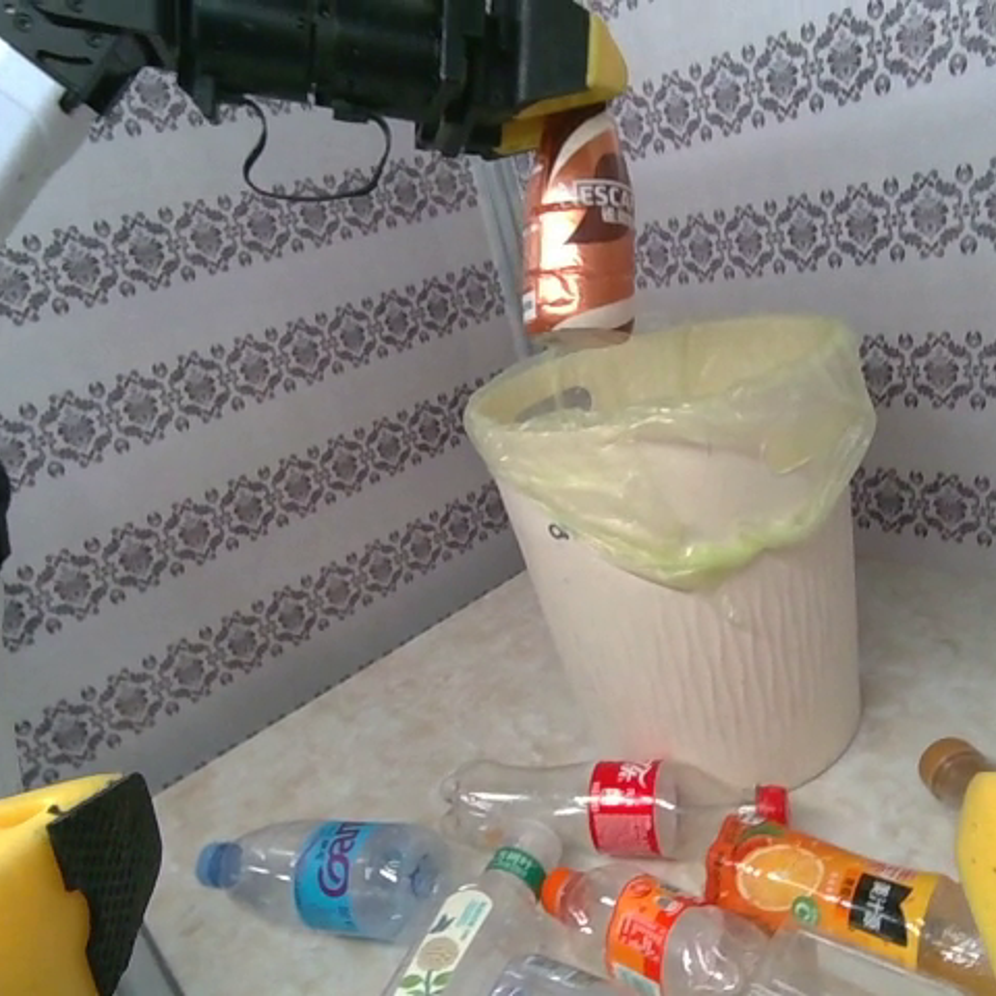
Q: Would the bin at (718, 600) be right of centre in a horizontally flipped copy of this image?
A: No
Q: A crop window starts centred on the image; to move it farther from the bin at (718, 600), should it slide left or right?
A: Left
